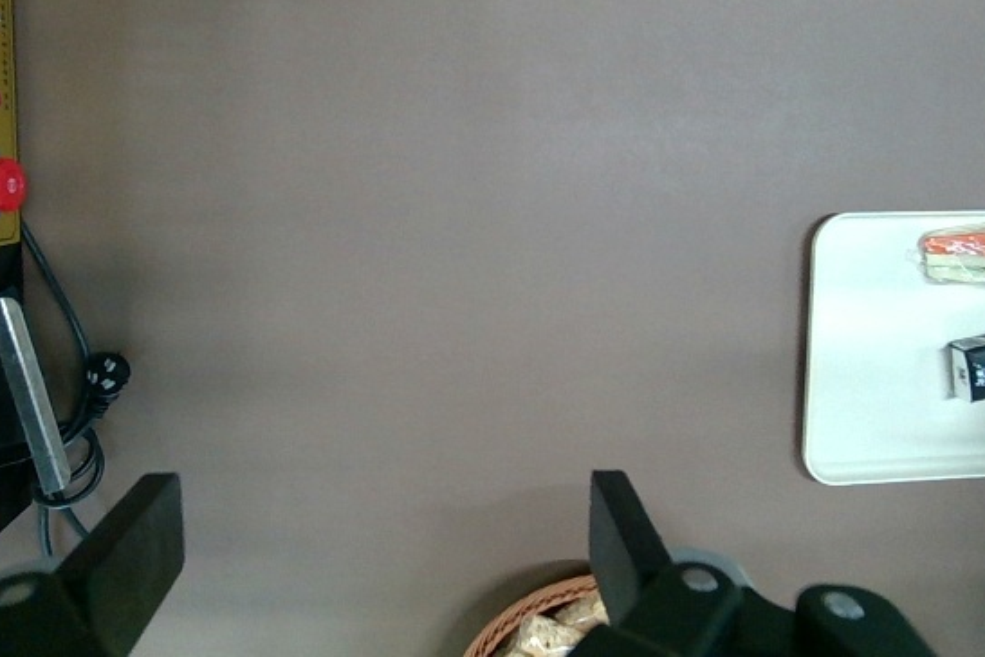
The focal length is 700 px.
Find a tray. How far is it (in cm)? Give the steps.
Position in the image: (886, 421)
Endpoints: (921, 213), (921, 479)
Size in the image = 479 - 213 = 266 px
Actual size: about 25.9 cm
Distance = focal length * actual size / size in the image = 700 * 25.9 / 266 = 68.2 cm
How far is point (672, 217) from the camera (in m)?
0.620
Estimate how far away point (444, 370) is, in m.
0.615
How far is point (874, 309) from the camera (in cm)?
64.5
